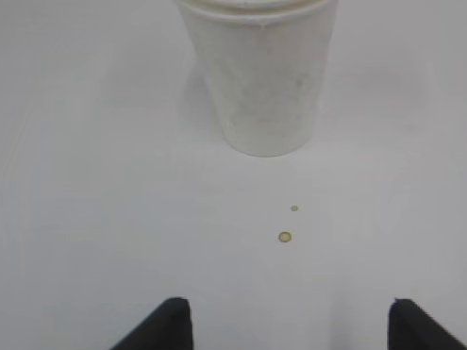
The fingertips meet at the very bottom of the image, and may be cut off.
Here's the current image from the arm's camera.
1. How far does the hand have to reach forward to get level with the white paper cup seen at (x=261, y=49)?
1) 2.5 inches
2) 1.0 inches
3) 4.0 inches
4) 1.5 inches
3
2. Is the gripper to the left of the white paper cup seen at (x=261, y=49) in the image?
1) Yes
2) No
2
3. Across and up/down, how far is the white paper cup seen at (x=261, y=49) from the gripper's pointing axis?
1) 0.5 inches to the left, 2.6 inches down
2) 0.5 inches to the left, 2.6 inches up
2
